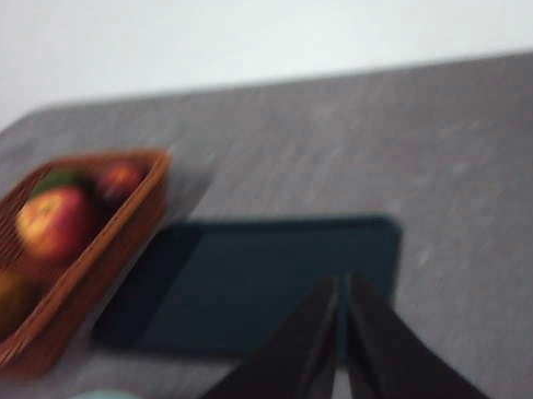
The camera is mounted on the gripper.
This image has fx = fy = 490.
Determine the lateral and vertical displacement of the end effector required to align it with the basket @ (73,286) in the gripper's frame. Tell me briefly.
It's 0.232 metres left and 0.179 metres down.
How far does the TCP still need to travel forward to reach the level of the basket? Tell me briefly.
It's 0.263 metres.
